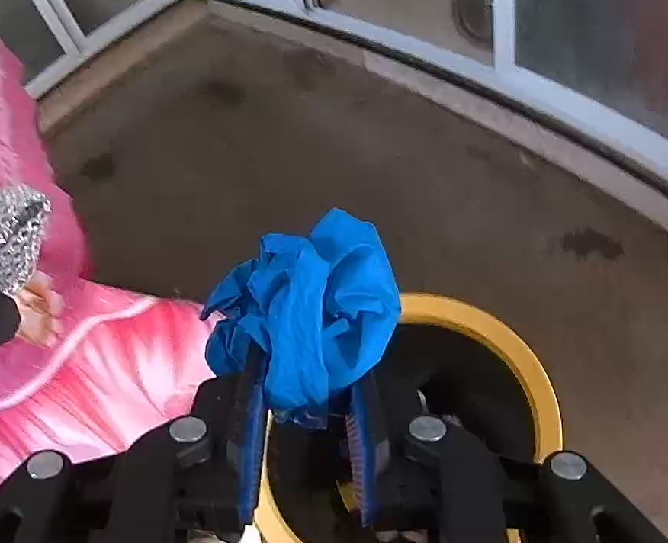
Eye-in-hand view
> Going by depth from the camera, is the point at (x=112, y=476) the nearer one relative to the point at (x=611, y=355)?
[A] Yes
[B] No
A
> Measure how much further back the point at (x=348, y=102) is relative to the point at (x=59, y=310).
[A] 533.8 centimeters
[B] 143.3 centimeters
[C] 74.3 centimeters
[D] 276.6 centimeters
C
> How far away from the viewer does the point at (x=202, y=512) sit?
[A] 7.0 centimeters
[B] 3.6 centimeters
A
> What is the depth value of the point at (x=78, y=281)?
[A] 48.8 centimeters
[B] 29.1 centimeters
B
